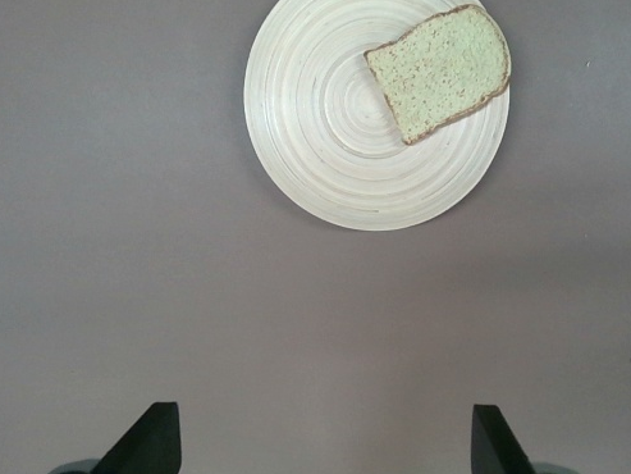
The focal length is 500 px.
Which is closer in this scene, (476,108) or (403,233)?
(476,108)

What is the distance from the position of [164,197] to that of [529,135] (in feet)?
1.516

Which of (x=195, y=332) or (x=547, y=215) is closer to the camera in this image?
(x=547, y=215)

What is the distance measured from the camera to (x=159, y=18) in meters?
0.612

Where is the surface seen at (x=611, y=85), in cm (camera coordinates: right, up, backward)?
(35.0, 18.0, -55.9)

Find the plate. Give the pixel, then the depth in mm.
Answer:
(328, 113), 600 mm

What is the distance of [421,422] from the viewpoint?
0.664m

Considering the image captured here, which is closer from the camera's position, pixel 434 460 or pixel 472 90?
pixel 472 90

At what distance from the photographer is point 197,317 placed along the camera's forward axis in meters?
0.675

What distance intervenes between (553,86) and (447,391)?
16.14 inches

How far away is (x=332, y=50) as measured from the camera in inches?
22.99

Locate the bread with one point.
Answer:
[440,72]

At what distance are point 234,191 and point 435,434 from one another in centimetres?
42.5

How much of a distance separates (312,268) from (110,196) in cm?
27.5

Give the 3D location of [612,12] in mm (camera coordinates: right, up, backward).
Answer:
(342, 260, -546)

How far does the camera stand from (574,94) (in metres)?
0.568

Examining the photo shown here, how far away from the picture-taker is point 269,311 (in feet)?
2.172

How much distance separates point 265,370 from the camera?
0.677 m

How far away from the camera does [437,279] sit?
2.062ft
